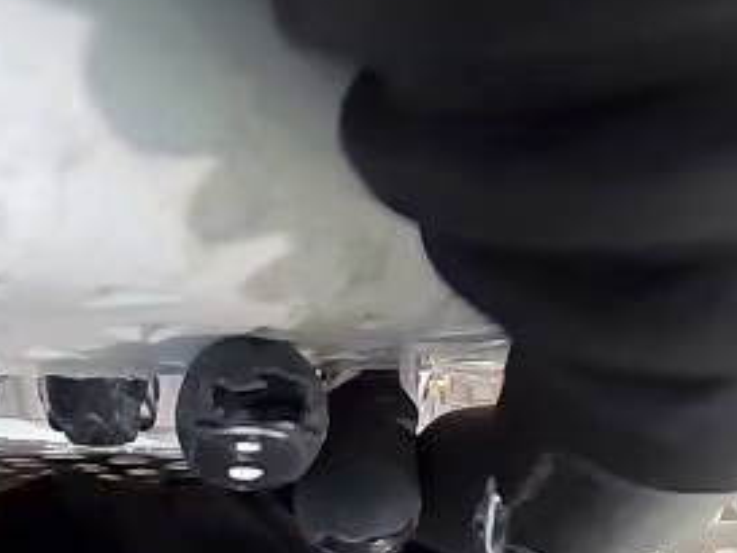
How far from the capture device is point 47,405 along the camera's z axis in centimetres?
10.5

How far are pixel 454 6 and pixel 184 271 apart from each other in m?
0.03

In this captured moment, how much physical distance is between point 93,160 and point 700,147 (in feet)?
0.12

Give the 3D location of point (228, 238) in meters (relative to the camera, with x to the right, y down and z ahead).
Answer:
(-0.012, -0.003, 0.069)

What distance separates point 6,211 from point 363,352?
5.5cm

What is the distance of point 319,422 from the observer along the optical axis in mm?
87

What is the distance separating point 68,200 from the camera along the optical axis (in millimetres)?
59

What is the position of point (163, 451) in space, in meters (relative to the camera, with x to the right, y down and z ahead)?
(-0.032, 0.027, 0.123)

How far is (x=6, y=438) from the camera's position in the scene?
116 mm

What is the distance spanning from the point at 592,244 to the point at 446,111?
0.01 m

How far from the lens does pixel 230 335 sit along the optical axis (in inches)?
3.42

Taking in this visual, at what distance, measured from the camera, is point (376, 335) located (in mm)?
97

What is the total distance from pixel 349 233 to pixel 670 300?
27 millimetres

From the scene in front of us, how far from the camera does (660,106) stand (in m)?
0.05

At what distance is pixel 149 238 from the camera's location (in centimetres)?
6.5

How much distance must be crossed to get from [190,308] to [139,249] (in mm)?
14

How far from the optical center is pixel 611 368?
0.07 meters

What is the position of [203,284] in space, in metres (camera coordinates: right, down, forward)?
(-0.015, 0.001, 0.074)
